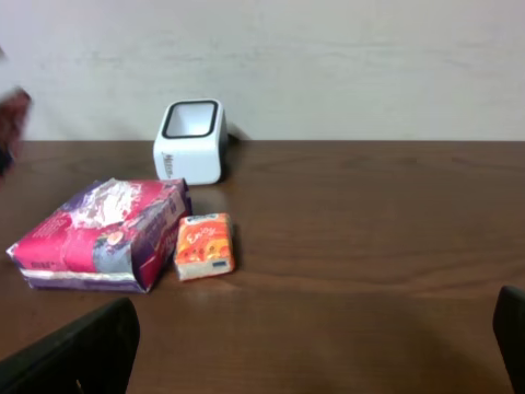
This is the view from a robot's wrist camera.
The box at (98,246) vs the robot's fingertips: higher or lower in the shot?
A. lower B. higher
B. higher
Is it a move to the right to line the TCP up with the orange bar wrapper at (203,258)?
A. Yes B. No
B. No
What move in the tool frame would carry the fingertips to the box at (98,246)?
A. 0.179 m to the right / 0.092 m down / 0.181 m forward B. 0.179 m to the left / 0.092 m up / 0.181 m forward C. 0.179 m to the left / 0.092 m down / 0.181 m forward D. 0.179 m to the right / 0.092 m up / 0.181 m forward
C. 0.179 m to the left / 0.092 m down / 0.181 m forward
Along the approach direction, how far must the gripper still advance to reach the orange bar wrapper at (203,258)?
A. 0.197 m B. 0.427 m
A. 0.197 m
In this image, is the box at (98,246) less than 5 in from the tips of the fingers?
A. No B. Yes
A. No
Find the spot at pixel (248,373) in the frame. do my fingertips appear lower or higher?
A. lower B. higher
B. higher
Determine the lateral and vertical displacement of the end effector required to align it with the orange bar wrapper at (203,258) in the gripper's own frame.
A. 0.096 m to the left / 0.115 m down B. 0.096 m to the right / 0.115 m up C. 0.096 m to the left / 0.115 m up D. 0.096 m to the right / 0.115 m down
A. 0.096 m to the left / 0.115 m down
